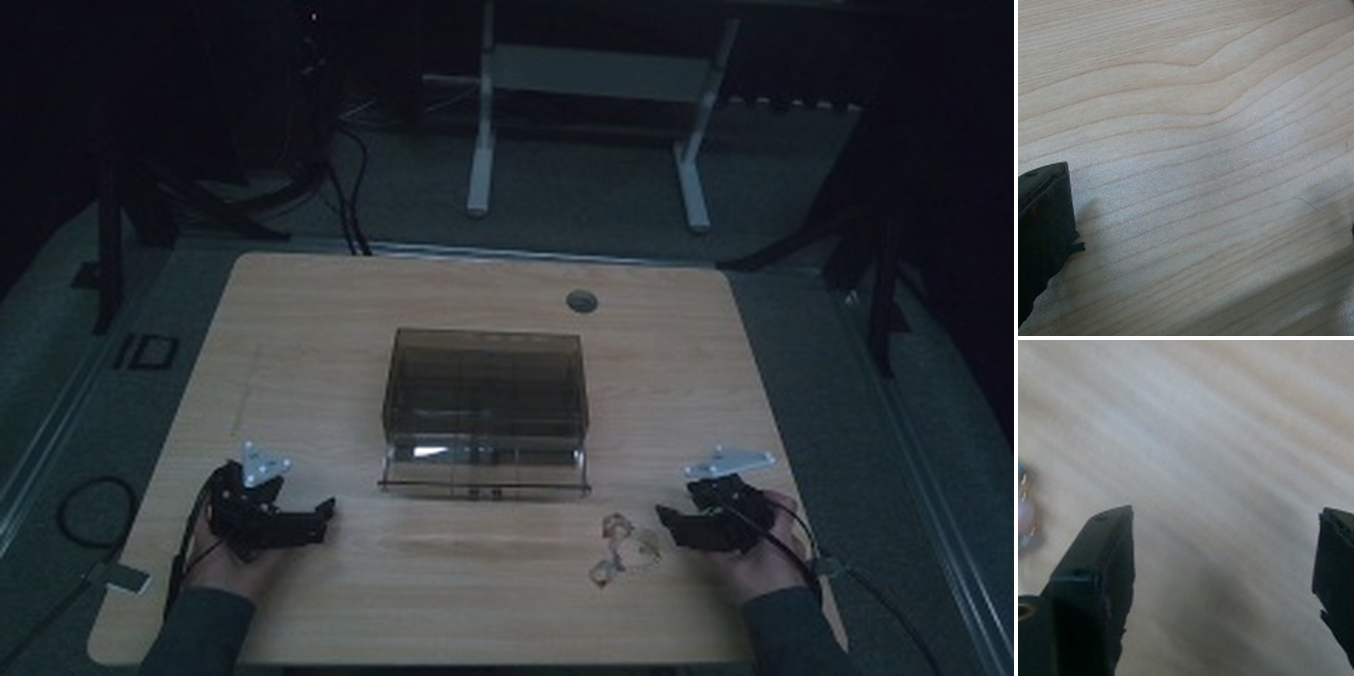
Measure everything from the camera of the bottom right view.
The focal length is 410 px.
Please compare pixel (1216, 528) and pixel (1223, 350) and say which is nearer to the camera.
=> pixel (1216, 528)
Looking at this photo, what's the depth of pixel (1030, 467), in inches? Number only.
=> 5
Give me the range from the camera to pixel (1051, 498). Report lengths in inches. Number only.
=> 5
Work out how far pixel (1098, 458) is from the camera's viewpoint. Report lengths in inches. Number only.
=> 6
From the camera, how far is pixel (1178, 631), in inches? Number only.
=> 5
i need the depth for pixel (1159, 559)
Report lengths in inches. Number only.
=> 5
